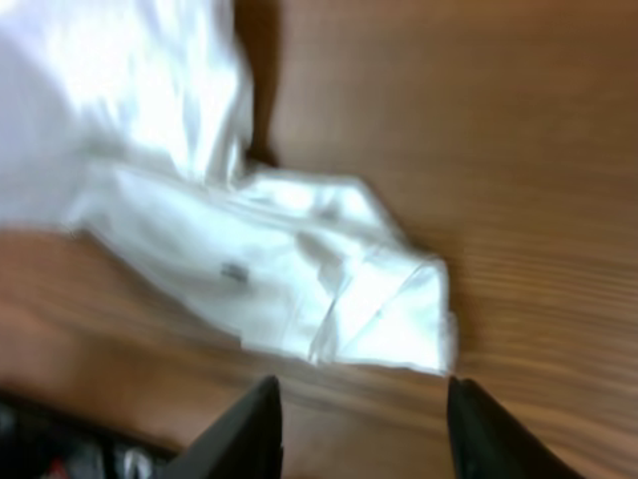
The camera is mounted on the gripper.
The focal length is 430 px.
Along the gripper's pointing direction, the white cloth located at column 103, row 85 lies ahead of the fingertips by 274mm.
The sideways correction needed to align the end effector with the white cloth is 211mm to the left.
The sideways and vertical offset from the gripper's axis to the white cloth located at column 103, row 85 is 211mm to the left and 41mm up.
